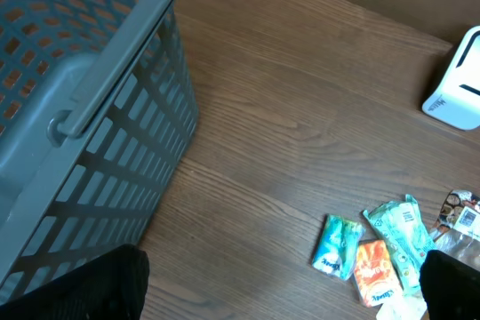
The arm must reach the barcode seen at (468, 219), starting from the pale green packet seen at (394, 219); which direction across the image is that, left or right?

right

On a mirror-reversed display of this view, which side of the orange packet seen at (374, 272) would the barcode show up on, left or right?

left

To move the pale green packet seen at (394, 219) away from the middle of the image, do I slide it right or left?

right

